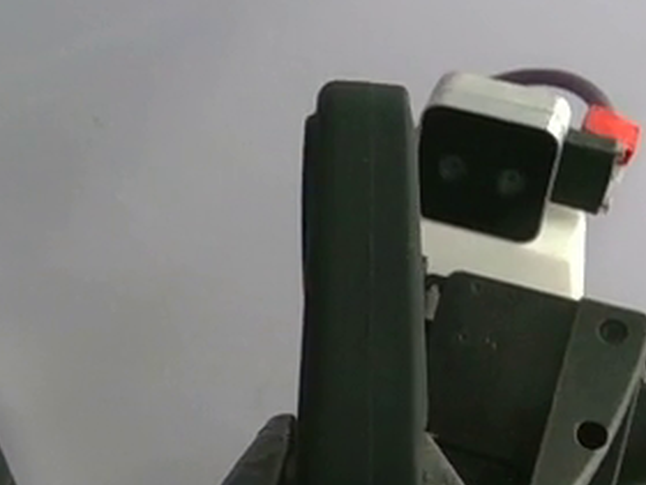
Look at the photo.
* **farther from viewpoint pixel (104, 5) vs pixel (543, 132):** pixel (104, 5)
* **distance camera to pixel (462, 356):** 28 cm
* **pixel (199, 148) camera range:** 78 cm
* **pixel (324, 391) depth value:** 10 cm
